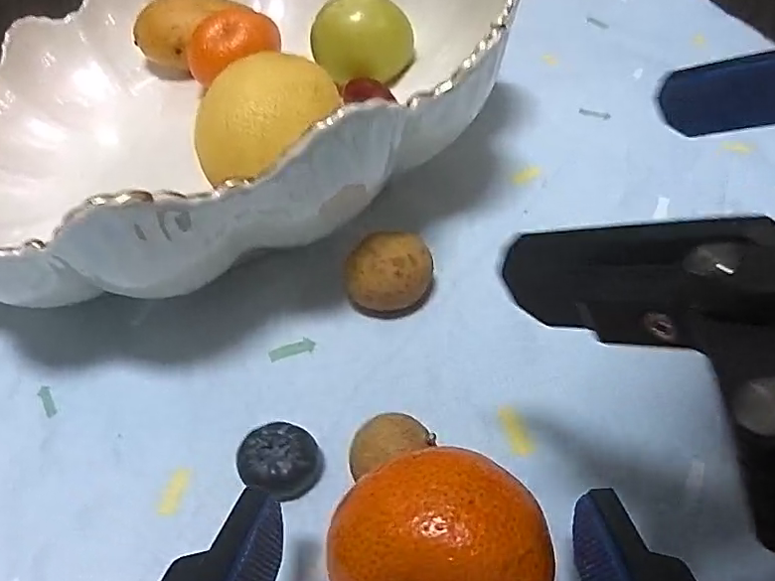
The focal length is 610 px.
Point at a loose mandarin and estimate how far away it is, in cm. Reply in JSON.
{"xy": [439, 557], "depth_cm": 10.1}
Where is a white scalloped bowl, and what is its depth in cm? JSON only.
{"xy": [36, 115], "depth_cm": 25.9}
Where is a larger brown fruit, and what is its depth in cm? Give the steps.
Position in the image: (390, 272)
Opposite edges: (344, 274), (434, 274)
Apparent span = 434 − 344 = 90 px
Actual span ≈ 2.7 cm
Distance from the camera = focal length × actual span / apparent span = 610 × 2.7 / 90 = 18.3 cm
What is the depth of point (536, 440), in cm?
15.6
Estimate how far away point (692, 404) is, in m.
0.158
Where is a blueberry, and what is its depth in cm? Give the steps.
Position in the image: (280, 455)
Opposite edges: (242, 441), (319, 480)
Apparent span = √((319 − 242)² + (480 − 441)²) = 86 px
Actual span ≈ 2.2 cm
Distance from the camera = focal length × actual span / apparent span = 610 × 2.2 / 86 = 15.6 cm
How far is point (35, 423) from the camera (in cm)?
17.1
